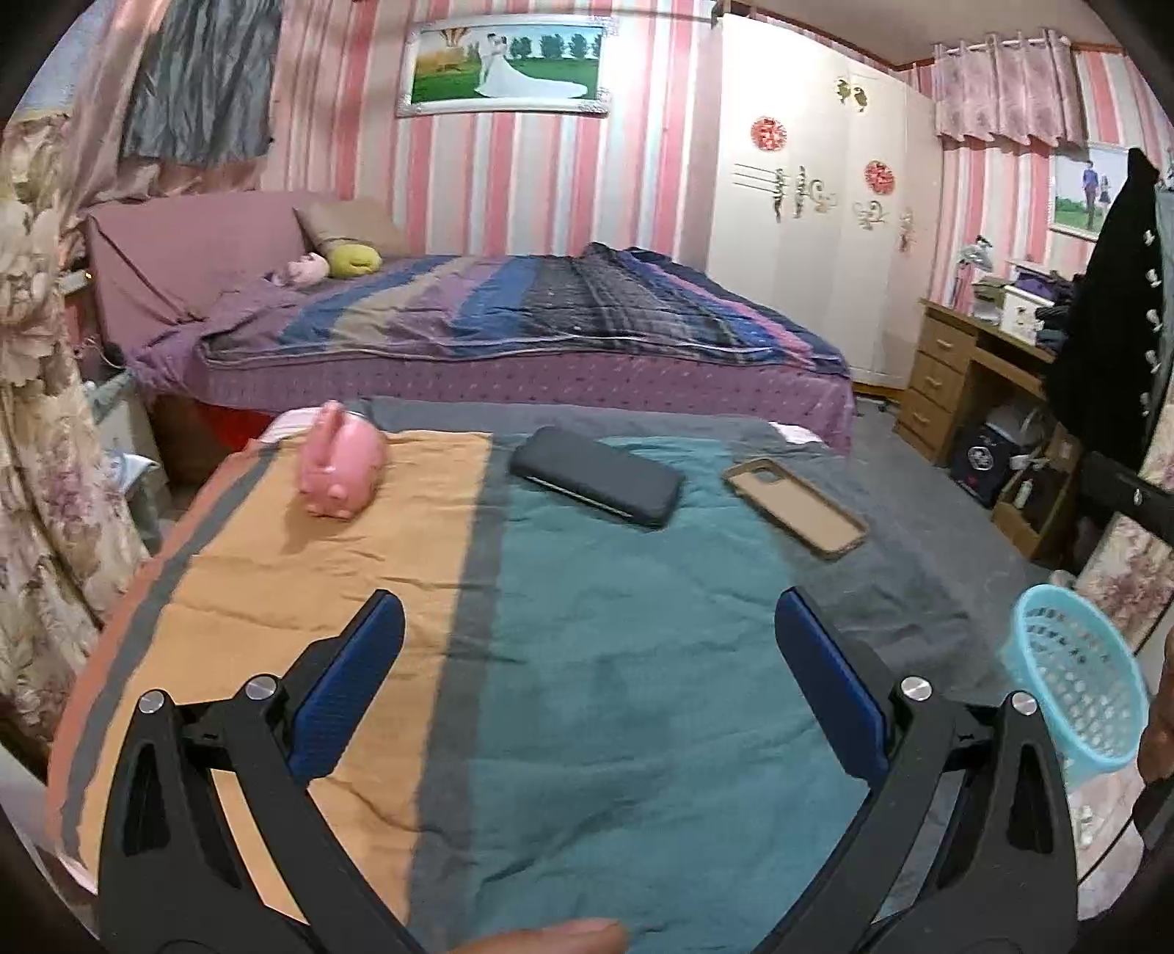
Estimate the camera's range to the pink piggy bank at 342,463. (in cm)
32.3 cm

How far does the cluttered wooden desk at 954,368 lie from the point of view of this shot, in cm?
153.9 cm

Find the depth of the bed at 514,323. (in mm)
965 mm

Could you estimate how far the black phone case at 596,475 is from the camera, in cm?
40.5 cm

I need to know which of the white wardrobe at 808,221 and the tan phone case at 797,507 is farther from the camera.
the white wardrobe

